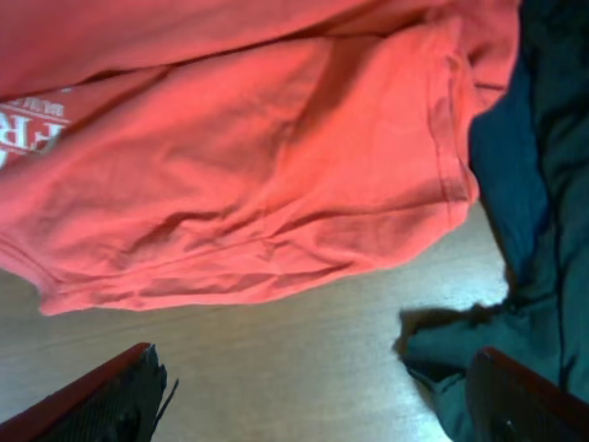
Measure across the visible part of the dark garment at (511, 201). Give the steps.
True size: about 13.3 cm
Edge pixels: (497, 102), (522, 276)
Apparent size = sqrt((522 - 497)^2 + (276 - 102)^2) = 176 px
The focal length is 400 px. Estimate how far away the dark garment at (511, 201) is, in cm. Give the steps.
Distance from the camera = focal length * true size / apparent size = 400 * 13.3 / 176 = 30.2 cm
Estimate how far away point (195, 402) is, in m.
0.311
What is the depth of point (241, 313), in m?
0.307
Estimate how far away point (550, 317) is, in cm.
30.5
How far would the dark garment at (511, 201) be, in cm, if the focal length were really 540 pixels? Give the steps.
Distance from the camera = focal length * true size / apparent size = 540 * 13.3 / 176 = 40.8 cm
